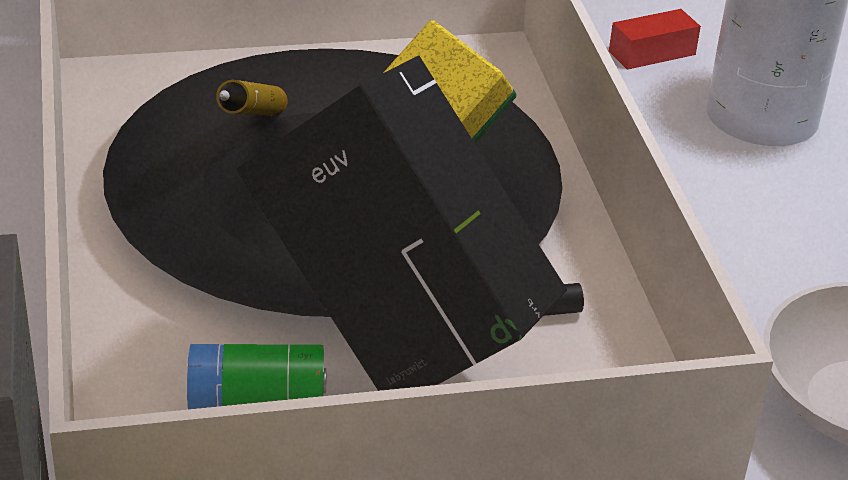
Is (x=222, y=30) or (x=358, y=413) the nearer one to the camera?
(x=358, y=413)

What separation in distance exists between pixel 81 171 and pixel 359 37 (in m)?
0.21

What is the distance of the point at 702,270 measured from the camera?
0.75 metres

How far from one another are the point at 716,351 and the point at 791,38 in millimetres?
245

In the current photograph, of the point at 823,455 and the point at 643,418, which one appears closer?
the point at 643,418

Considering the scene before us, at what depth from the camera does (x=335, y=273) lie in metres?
0.72

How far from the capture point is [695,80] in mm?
1005

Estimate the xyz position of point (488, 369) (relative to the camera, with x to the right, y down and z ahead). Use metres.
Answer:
(0.031, 0.062, 0.783)

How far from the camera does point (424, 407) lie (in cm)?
66.6

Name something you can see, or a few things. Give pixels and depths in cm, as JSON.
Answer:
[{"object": "battery", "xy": [253, 373], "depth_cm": 72.9}, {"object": "block", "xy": [654, 38], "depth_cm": 100.5}]

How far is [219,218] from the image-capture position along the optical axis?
0.86 metres

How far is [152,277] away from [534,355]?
198 mm

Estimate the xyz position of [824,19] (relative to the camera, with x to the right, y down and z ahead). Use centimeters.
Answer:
(22.2, -12.2, 90.3)

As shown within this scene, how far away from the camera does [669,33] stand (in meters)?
1.01

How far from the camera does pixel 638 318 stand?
2.686 feet

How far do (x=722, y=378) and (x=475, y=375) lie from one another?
0.445 ft

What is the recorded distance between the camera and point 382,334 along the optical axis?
2.365 feet
